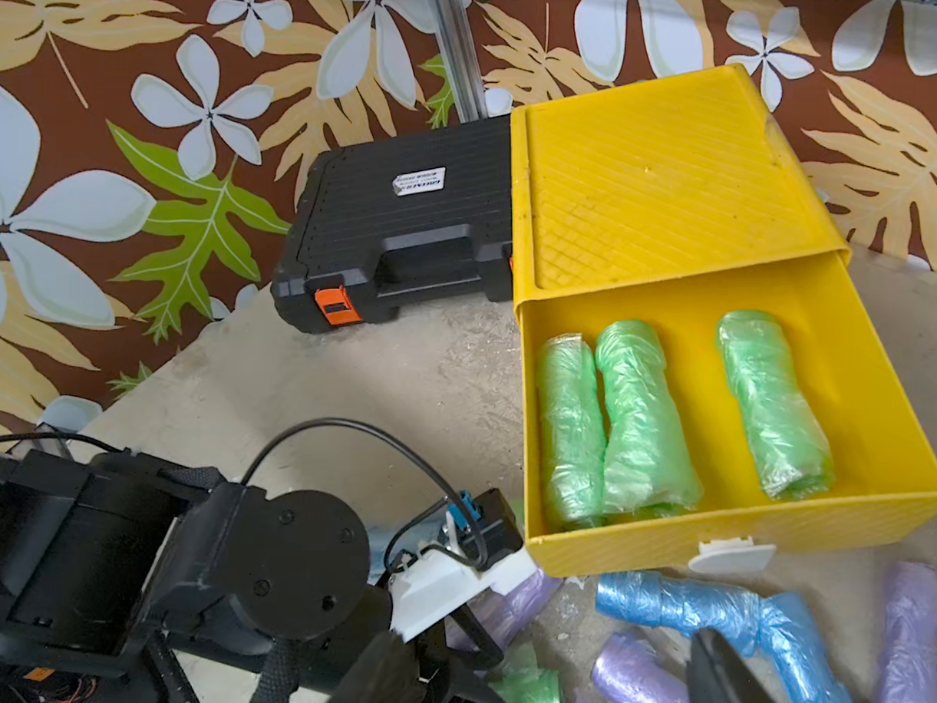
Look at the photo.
(1) How should I move, left or right, to get my gripper in line with the open yellow drawer @ column 724, row 528?
Solution: right
(2) Along the direction of approach, how far does the open yellow drawer @ column 724, row 528 lie ahead of the tips, in cm?
Solution: 11.6
